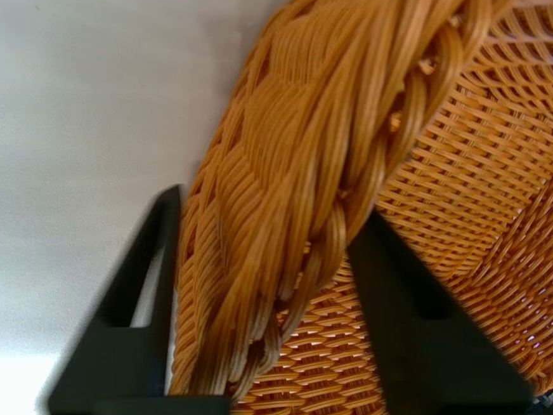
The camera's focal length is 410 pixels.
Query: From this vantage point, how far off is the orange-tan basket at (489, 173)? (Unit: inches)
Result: 9.5 inches
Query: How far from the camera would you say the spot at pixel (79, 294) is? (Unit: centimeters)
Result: 16.3 centimeters
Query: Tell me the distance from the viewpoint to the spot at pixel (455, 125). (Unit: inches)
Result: 8.4 inches
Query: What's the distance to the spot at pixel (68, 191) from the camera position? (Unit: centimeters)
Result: 13.5 centimeters
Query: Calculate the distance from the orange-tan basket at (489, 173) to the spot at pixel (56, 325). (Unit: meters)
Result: 0.237 meters
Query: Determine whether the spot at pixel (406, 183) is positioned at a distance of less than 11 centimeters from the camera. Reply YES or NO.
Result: NO
